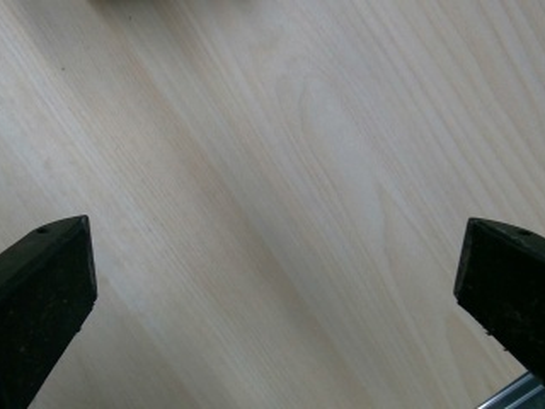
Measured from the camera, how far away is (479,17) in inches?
8.36

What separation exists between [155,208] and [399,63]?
0.501 feet

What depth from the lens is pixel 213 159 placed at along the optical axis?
19.4 cm

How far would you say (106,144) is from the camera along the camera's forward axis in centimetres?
18.5

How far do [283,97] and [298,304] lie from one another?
0.113 meters

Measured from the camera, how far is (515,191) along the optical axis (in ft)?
0.732

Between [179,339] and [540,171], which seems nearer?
[179,339]

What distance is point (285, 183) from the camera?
0.201 m

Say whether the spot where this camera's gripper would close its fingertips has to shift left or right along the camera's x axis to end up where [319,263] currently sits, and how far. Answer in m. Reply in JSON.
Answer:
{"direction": "right", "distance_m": 0.026}

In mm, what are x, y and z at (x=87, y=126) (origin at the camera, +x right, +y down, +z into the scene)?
(-95, -40, 183)

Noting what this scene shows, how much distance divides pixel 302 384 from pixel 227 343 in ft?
0.162

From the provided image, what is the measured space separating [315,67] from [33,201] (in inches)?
6.48

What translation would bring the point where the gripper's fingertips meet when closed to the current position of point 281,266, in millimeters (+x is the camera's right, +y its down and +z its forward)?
(6, 28, 92)

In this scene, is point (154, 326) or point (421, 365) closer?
point (154, 326)

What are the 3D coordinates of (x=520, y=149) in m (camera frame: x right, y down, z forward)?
(0.140, -0.031, 0.222)

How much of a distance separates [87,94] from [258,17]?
0.097 m

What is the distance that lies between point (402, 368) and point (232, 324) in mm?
103

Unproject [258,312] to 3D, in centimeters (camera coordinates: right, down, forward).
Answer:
(-0.8, 6.0, 20.4)

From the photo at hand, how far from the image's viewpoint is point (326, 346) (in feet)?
0.695

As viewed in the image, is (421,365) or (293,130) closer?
(293,130)

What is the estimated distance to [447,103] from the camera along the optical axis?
0.213m

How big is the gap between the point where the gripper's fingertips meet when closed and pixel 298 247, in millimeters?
95

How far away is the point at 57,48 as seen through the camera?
17.8cm

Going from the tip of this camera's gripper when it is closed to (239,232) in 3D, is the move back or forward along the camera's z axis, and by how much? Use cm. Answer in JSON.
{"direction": "forward", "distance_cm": 8.6}

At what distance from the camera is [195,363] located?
0.201 meters
